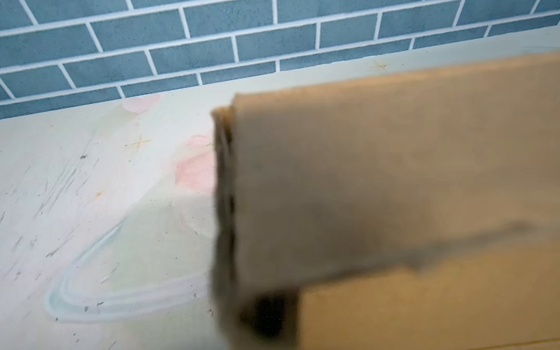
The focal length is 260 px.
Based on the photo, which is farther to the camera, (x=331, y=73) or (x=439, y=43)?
(x=439, y=43)

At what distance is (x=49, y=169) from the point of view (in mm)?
276

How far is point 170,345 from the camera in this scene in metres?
0.149

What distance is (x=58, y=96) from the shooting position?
393 millimetres

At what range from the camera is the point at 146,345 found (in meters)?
0.150

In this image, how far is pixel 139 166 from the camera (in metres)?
0.268

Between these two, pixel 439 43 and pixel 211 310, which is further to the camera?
pixel 439 43

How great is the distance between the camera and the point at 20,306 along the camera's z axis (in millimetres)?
170

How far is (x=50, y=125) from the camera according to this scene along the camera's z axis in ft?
1.117

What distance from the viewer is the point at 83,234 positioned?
0.210 meters

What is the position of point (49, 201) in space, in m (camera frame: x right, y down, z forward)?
(-0.224, 0.024, 0.241)

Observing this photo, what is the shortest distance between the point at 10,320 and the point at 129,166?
0.146 m

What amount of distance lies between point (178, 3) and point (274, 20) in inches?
5.18

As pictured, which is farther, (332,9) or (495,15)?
(495,15)

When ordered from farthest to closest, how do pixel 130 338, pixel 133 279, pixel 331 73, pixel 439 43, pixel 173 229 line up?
pixel 439 43, pixel 331 73, pixel 173 229, pixel 133 279, pixel 130 338

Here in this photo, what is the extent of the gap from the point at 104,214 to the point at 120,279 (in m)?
0.071

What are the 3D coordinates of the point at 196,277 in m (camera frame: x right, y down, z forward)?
(-0.059, 0.067, 0.179)

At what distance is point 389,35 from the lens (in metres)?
0.432

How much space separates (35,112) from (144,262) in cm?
39.0

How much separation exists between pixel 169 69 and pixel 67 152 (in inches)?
7.21

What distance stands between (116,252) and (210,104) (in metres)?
0.208

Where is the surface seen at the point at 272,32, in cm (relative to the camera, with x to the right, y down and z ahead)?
(-1.3, -19.6, 39.6)

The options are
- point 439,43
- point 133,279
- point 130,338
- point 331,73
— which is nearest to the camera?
point 130,338
